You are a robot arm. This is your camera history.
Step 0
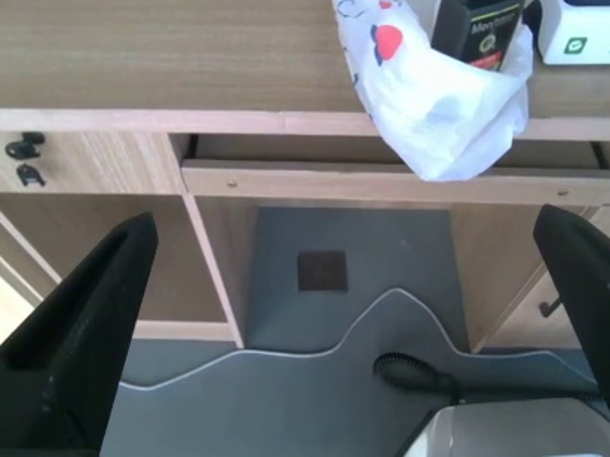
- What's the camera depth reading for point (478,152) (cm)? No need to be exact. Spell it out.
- Forty-one centimetres.
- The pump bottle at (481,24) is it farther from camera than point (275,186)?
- Nope.
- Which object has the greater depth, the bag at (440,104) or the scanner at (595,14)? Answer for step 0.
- The scanner.
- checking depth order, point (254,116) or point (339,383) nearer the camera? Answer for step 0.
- Point (254,116).
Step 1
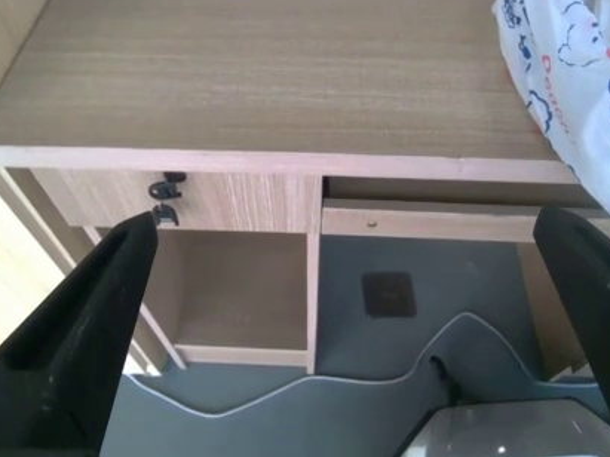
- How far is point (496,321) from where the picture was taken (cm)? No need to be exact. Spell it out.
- One hundred nine centimetres.
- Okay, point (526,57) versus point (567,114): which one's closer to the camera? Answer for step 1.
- Point (567,114).
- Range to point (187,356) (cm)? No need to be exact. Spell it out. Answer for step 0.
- One hundred four centimetres.
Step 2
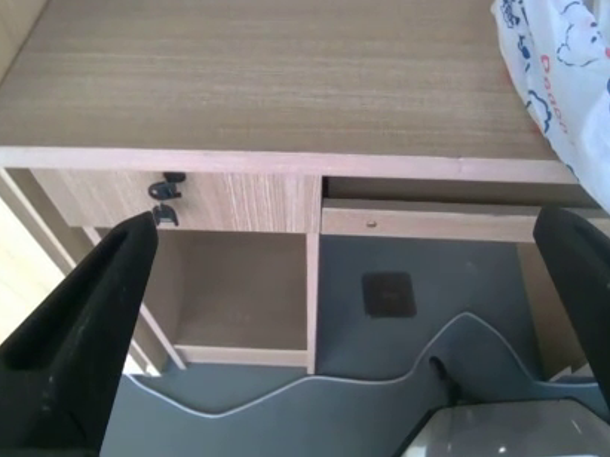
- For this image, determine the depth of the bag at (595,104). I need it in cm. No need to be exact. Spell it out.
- Thirty-five centimetres.
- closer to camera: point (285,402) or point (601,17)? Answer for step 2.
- Point (601,17).
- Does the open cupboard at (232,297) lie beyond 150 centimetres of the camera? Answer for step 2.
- Nope.
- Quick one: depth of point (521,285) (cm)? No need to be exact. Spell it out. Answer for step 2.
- One hundred fourteen centimetres.
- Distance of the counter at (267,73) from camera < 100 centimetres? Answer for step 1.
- Yep.
